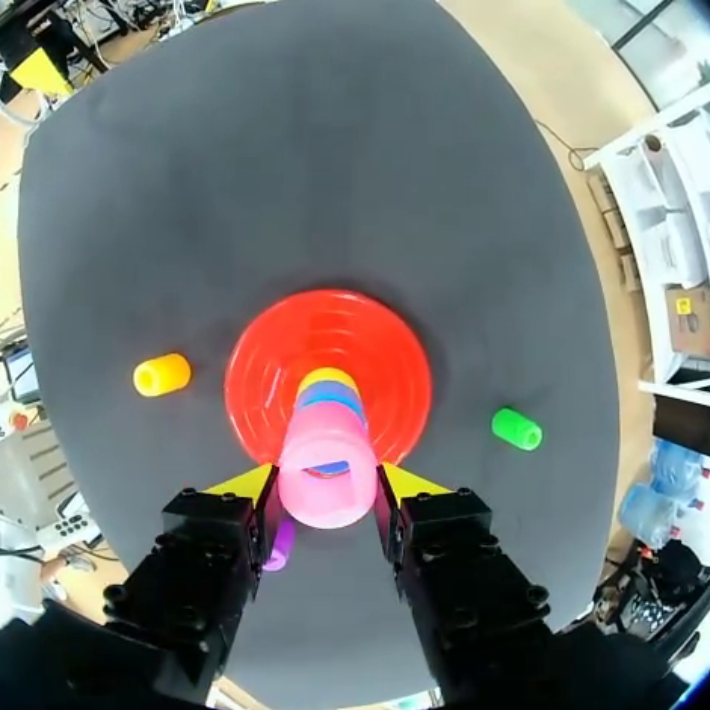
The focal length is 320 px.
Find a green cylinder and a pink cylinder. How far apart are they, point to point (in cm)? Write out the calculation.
Green cylinder: pixel (515, 429), depth ≈ 24.5 cm
Pink cylinder: pixel (324, 434), depth ≈ 11.2 cm
Offset across the image ≈ 16.5 cm
Depth offset = 24.5 - 11.2 = 13.3 cm
Straight-line distance = √(offset across the image² + depth offset²) = √(16.5² + 13.3²) = 21.2 cm
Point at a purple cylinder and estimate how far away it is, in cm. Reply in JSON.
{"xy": [287, 532], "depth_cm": 26.5}
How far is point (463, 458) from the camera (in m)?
0.280
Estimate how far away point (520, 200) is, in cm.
26.1
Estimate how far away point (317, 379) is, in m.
0.225
